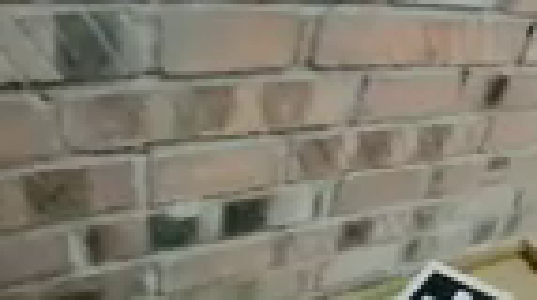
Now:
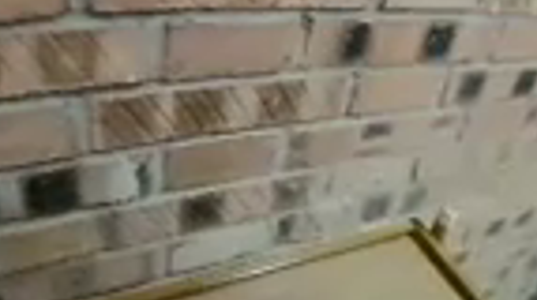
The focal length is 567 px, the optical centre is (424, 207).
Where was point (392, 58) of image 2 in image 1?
[520, 103]
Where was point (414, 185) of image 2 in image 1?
[515, 211]
